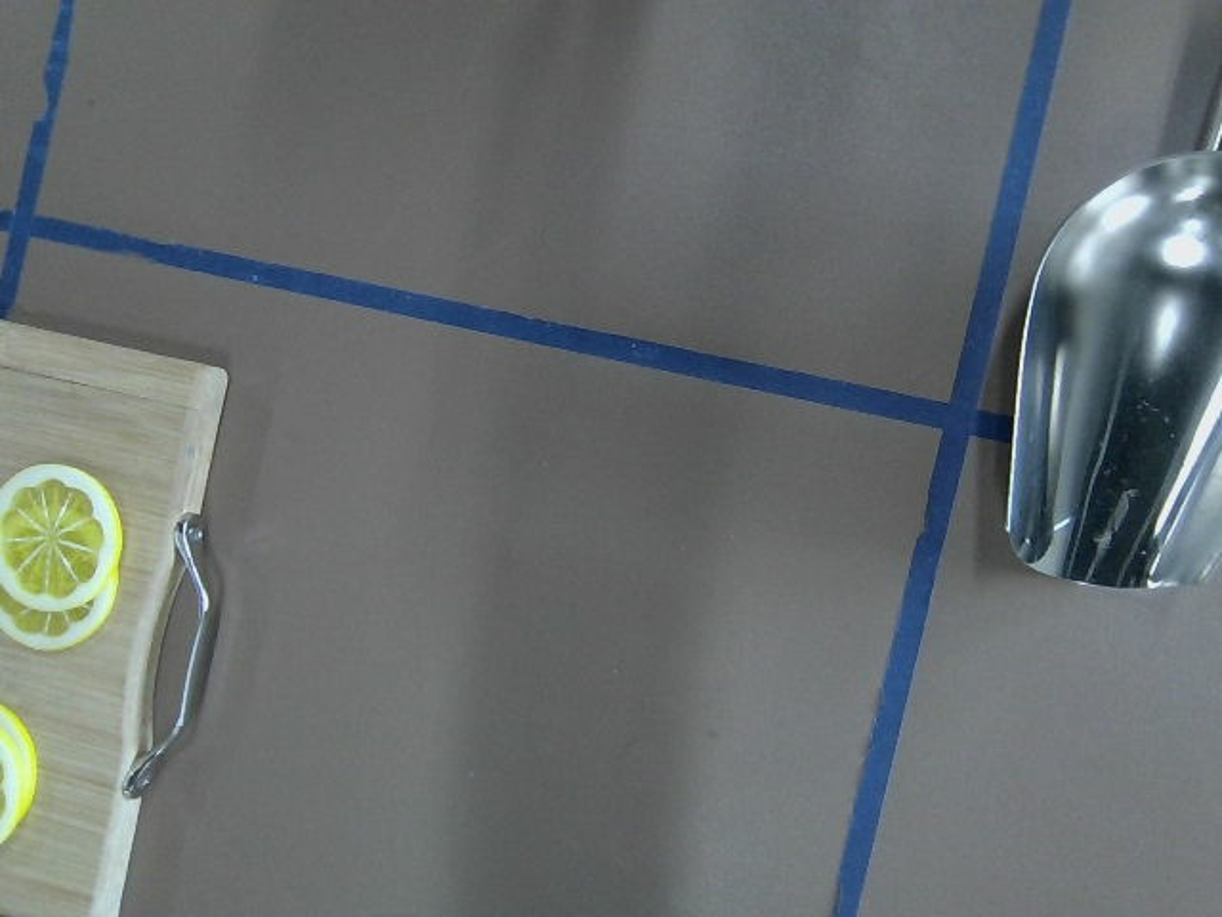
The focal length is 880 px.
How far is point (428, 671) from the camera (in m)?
0.357
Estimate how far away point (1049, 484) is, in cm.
31.3
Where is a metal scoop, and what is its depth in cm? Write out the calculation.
Position in the image: (1127, 381)
Edge pixels: (1114, 182), (1114, 587)
Apparent size = 587 - 182 = 405 px
True size ≈ 13.8 cm
Distance from the camera = focal length · true size / apparent size = 880 · 13.8 / 405 = 30.0 cm
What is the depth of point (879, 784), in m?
0.333
